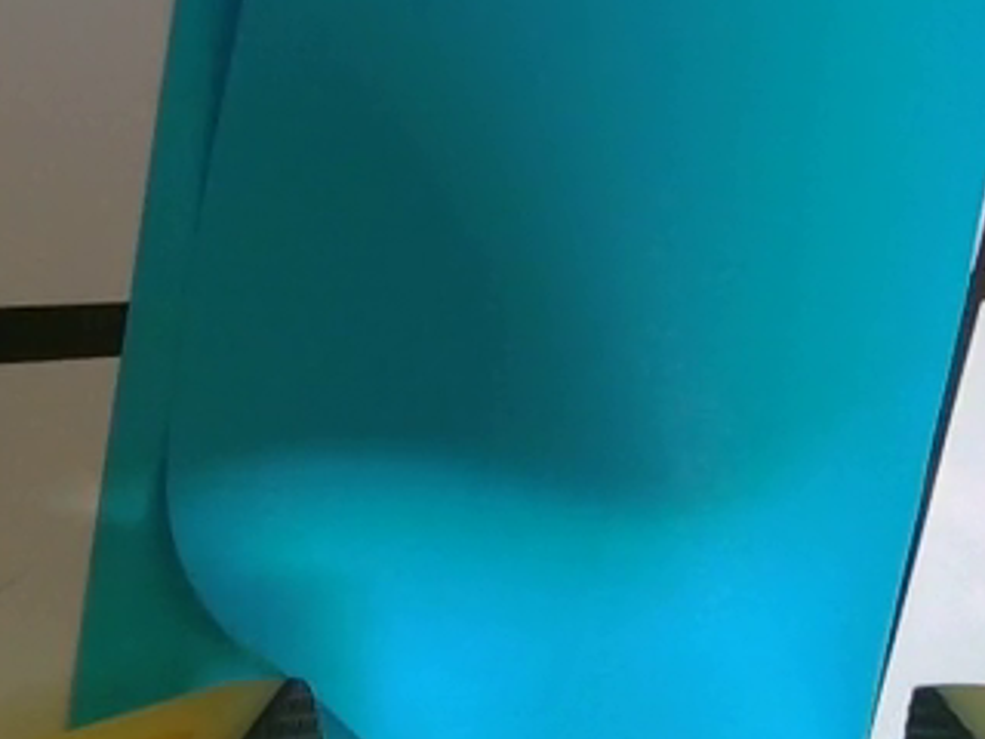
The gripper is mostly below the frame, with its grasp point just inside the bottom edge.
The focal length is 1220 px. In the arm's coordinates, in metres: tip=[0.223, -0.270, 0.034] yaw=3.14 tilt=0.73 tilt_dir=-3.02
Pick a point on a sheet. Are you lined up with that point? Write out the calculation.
Sheet: at (601, 164)
Going straight down, the gripper lands at: (432, 595)
Offset right in the picture ≈ 0.021 m
Offset up in the picture ≈ 0.037 m
Picture right, in the arm's axes = (cos(yaw), sin(yaw)) = (cos(3.14), sin(3.14)) = (-1.000, 0.002)
Picture up, in the arm's axes = (-sin(yaw), cos(yaw)) = (-0.002, -1.000)
Move = offset right * picture right + offset up * picture up = 0.021 * (-1.000, 0.002) + 0.037 * (-0.002, -1.000) = (-0.021, -0.037) m
New position = tip + move = (0.223, -0.270) + (-0.021, -0.037) = (0.202, -0.307) m
Distance to move = sqrt((-0.021)^2 + (-0.037)^2) = 0.043 m
Lined up (within 0.02 m)? 0.043 >= 0.02, so no
